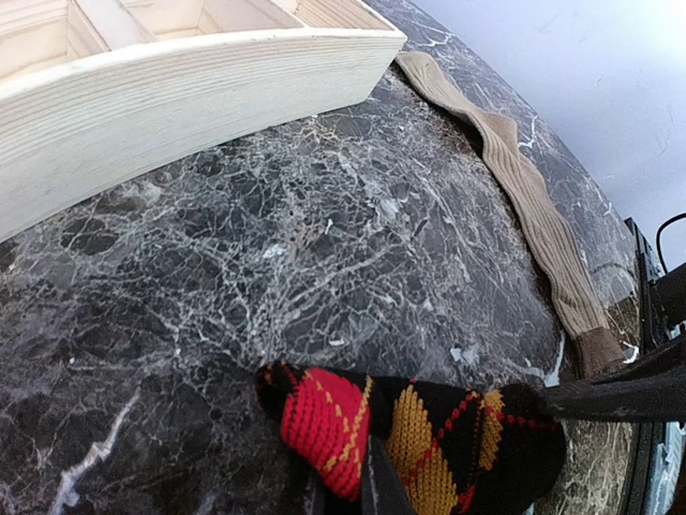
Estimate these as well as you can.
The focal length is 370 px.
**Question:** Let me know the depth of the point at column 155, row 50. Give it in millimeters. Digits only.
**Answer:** 84

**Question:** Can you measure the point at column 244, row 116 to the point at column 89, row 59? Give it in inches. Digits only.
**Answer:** 3.1

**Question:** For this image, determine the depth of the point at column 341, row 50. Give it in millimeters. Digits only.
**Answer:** 151

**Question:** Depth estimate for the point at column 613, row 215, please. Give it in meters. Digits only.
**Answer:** 0.406

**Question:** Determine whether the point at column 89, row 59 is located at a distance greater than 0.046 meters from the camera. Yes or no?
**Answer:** yes

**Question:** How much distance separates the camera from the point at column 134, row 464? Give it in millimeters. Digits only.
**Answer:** 80

